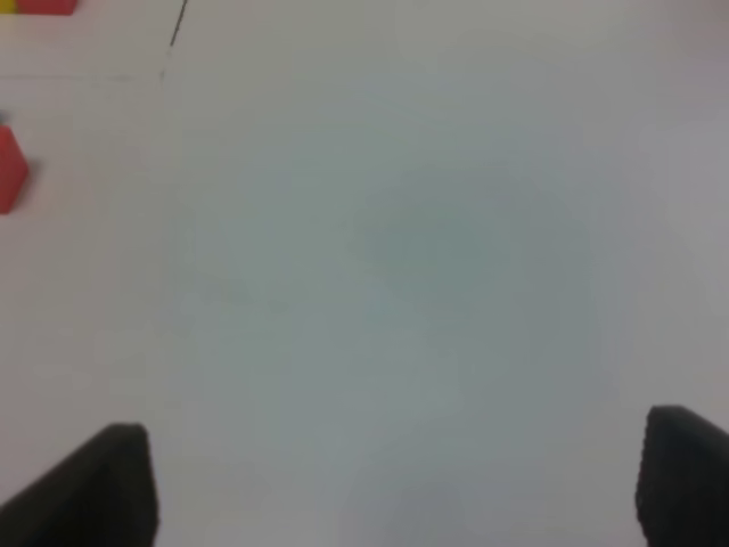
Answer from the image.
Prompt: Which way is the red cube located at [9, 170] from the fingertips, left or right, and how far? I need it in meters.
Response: left by 0.215

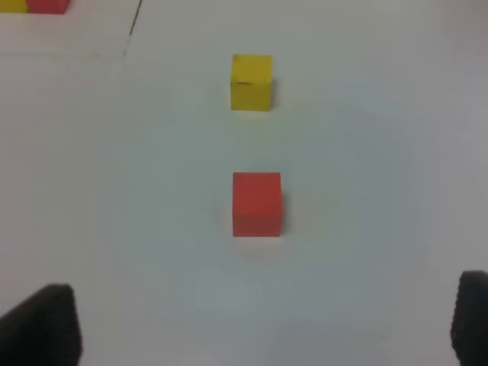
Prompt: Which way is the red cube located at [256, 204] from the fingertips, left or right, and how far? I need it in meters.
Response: right by 0.013

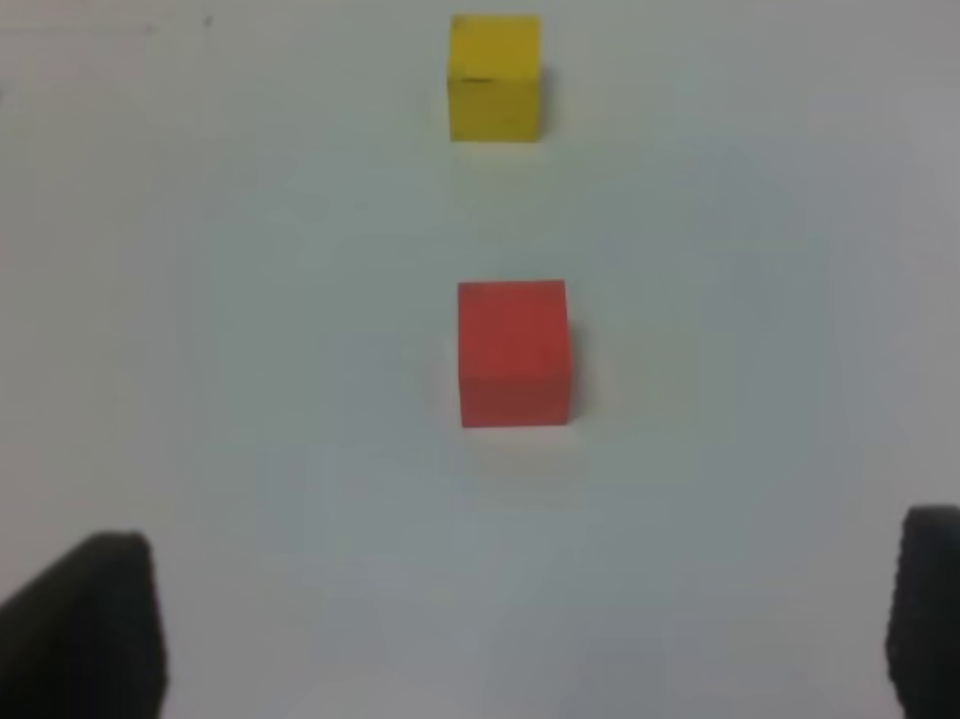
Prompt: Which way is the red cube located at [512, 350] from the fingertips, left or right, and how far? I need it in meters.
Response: right by 0.016

